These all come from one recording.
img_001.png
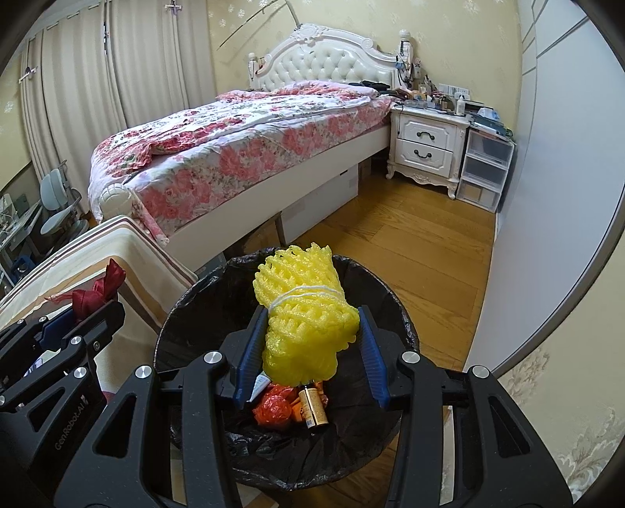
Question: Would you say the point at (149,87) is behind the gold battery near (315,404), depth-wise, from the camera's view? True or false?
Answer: true

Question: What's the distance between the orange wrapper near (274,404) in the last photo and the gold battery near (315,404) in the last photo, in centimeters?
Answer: 5.0 cm

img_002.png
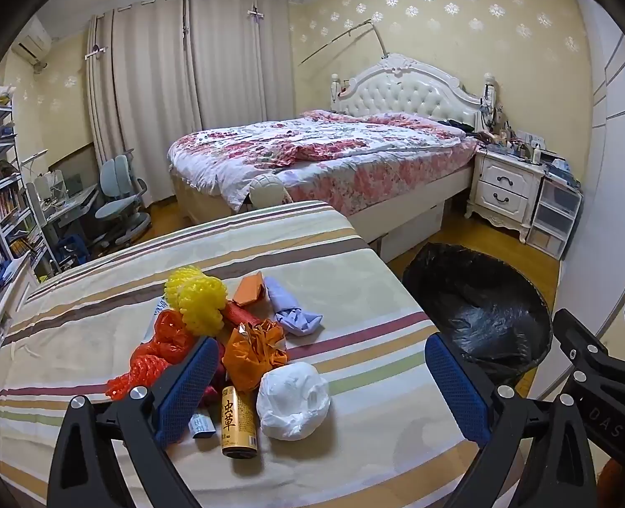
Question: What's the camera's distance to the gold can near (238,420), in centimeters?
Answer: 13.4 cm

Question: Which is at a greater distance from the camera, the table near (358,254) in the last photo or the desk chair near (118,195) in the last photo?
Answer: the desk chair

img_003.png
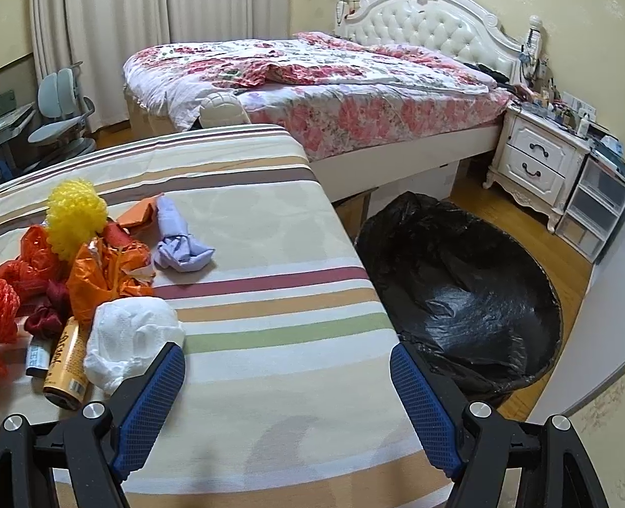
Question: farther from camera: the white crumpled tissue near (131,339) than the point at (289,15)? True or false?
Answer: false

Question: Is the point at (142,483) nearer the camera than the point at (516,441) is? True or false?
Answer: false

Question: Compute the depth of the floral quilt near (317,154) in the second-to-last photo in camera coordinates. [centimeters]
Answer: 81.6 cm

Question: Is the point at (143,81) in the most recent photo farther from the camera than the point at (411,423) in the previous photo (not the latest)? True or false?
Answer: true

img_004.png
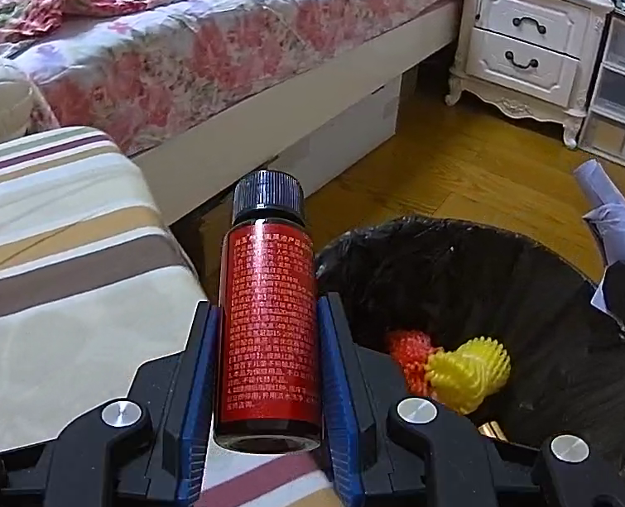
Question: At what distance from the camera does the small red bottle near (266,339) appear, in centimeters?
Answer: 10.5 cm

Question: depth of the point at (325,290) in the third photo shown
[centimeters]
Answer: 19.8 cm

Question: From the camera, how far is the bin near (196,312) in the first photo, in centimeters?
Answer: 26.3 cm

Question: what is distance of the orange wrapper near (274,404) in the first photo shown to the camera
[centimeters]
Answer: 24.0 cm

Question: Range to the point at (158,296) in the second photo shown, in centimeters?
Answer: 27.7 cm

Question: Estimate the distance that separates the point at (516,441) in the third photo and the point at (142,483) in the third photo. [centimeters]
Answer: 14.7 cm

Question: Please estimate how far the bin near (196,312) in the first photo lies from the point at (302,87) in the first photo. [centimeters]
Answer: 182.7 cm

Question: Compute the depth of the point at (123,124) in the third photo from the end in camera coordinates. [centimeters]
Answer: 181.4 cm

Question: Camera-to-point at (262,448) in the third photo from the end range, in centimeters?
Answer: 13.4 cm

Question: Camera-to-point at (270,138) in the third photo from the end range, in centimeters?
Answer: 128.5 cm

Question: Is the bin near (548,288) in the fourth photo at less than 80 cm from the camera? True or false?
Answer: true

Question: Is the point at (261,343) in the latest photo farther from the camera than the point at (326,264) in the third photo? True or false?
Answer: false

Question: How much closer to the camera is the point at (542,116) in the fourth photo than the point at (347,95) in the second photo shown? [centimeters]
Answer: 84.1 cm

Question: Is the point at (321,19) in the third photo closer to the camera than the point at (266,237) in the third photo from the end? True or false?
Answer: false

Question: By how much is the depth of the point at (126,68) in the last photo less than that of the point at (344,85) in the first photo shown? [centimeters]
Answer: 67.7 cm

